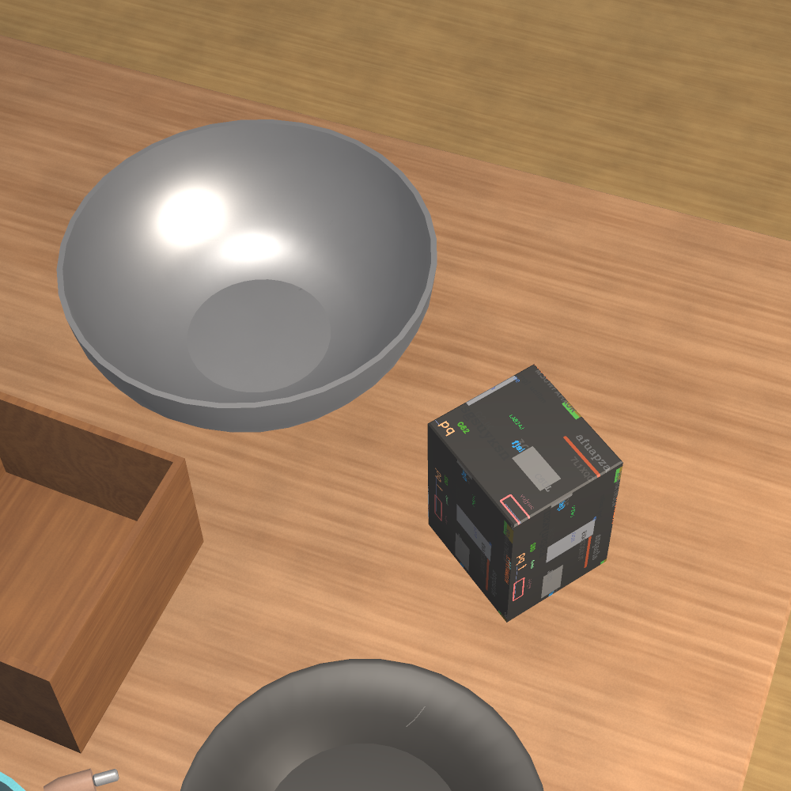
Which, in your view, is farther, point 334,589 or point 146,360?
point 146,360

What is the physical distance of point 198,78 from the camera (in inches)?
75.69

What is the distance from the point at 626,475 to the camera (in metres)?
0.804

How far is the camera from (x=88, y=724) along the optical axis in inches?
28.32

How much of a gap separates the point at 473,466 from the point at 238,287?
228 mm

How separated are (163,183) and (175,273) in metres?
0.049

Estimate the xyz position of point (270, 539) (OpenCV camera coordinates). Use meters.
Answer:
(-0.062, 0.071, 0.787)

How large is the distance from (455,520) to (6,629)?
218mm

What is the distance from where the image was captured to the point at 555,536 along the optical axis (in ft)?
2.359

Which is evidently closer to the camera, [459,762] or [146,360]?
[459,762]

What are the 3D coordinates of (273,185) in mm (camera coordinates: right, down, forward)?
(-67, -115, 880)

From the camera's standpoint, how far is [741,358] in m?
0.846

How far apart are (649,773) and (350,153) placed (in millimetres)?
356

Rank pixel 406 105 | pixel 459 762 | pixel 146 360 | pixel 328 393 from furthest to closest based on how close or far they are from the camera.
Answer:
pixel 406 105, pixel 146 360, pixel 328 393, pixel 459 762

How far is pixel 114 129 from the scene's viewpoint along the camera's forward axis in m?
0.956

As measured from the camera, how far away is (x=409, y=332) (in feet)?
2.547

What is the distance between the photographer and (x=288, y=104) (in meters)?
1.893
